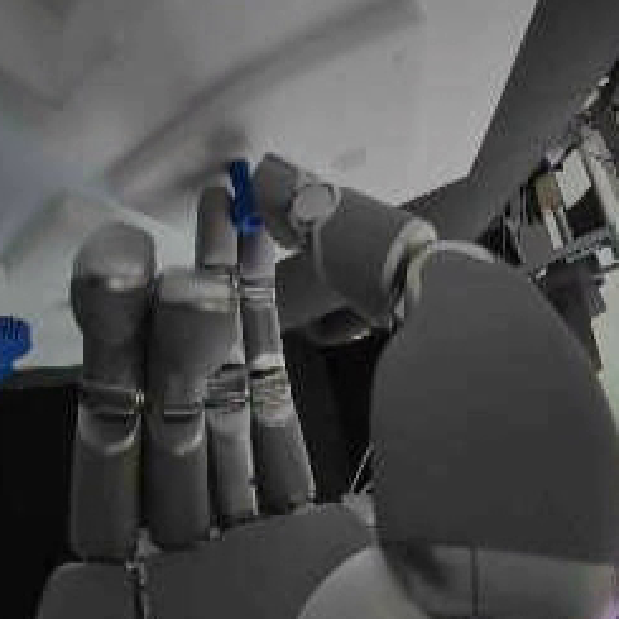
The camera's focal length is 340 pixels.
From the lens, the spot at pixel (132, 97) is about 8.0 cm away.
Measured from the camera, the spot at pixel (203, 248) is 11.4 cm away.
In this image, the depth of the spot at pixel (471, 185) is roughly 25.6 cm.
